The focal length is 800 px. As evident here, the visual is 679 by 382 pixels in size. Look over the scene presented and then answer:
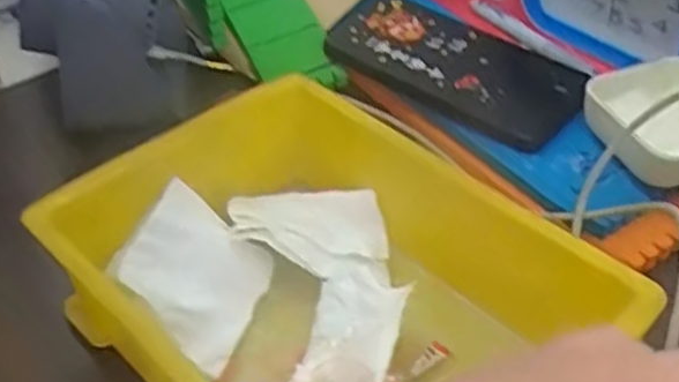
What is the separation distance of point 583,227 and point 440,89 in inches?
5.48

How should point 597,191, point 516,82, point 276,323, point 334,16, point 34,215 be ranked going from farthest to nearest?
point 334,16
point 516,82
point 597,191
point 276,323
point 34,215

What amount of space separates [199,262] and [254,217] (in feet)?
0.138

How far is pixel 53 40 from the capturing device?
0.503 metres

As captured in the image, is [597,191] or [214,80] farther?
[214,80]

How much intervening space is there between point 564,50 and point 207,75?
263mm

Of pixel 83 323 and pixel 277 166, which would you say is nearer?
pixel 83 323

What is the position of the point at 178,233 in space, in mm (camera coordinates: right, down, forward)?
(-84, 22, 416)

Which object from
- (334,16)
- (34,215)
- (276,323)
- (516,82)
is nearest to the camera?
(34,215)

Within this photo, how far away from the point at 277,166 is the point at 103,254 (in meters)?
0.114

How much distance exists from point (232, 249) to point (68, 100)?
0.181 meters

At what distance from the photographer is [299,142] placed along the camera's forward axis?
47.8 centimetres

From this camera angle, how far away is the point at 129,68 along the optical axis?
52.8 cm

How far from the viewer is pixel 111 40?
1.644 ft

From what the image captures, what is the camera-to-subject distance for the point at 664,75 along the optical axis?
500 mm

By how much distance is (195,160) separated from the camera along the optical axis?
0.450m

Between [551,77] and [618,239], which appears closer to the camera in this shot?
[618,239]

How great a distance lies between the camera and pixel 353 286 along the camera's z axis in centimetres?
41.2

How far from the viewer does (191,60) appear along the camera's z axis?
60.4 cm

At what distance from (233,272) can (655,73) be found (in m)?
0.285

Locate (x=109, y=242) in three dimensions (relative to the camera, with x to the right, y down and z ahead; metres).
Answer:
(-0.124, 0.028, 0.428)

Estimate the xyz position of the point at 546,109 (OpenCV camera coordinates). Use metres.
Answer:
(0.130, -0.051, 0.509)

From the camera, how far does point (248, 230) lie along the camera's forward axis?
0.422 m
